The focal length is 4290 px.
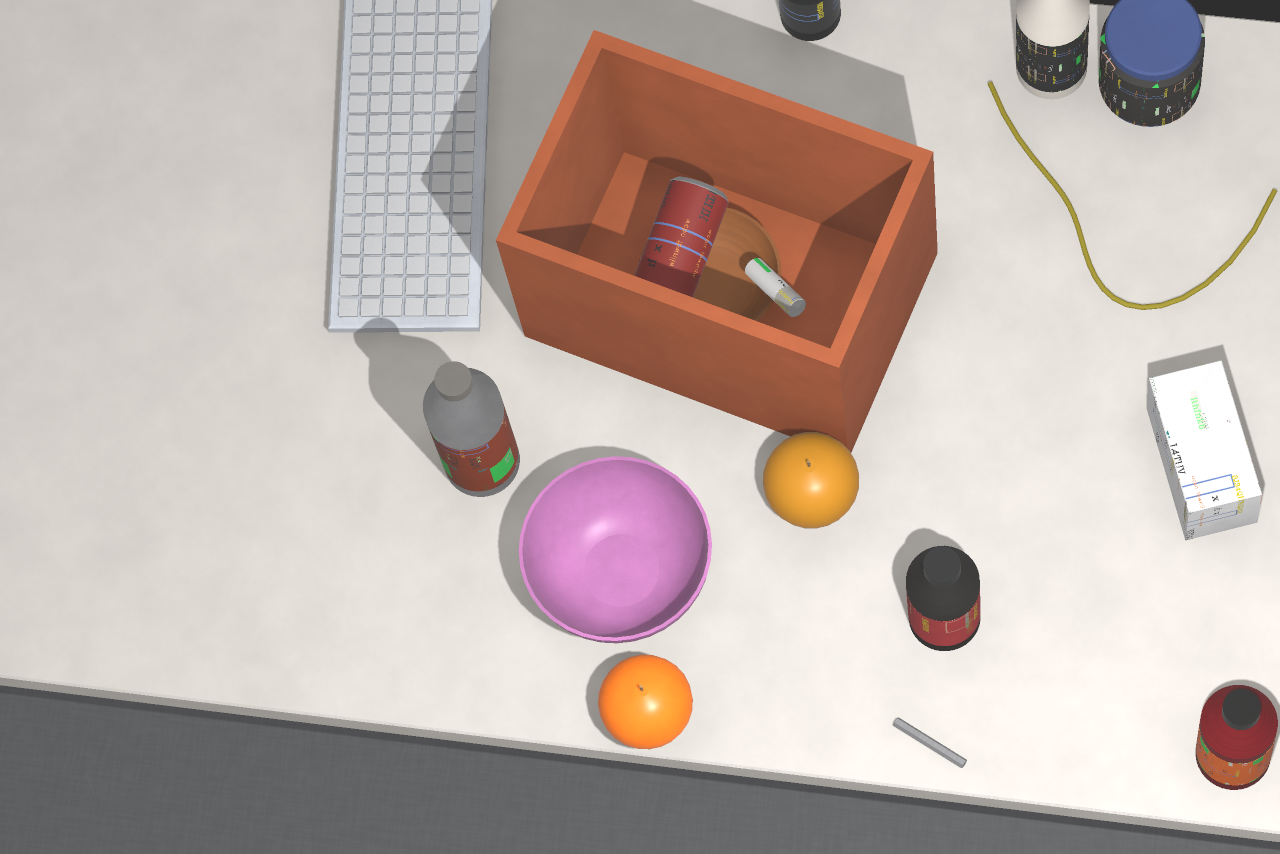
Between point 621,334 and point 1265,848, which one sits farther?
point 1265,848

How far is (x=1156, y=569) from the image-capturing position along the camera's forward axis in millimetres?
3561

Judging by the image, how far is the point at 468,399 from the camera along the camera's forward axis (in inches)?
136.60

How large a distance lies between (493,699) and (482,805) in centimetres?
61.2

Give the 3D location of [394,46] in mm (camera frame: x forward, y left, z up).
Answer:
(3763, 215, 334)

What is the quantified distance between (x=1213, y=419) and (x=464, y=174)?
0.686m

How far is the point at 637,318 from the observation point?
11.498 feet

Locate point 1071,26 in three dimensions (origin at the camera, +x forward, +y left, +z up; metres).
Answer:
(3.586, -0.360, 0.335)

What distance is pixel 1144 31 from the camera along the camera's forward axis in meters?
3.608

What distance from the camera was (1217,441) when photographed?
3.516 m

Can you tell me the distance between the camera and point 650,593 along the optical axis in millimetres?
3586

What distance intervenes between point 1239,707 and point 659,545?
521 millimetres

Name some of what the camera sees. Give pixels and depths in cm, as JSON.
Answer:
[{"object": "bottle", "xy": [943, 598], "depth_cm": 344.7}, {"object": "battery", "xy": [775, 287], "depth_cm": 361.3}]

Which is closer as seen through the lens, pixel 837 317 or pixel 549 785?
pixel 837 317

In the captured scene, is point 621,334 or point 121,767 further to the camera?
point 121,767

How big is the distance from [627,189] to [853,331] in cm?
36.8

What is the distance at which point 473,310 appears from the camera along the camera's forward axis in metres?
3.673

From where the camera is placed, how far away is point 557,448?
364.0cm
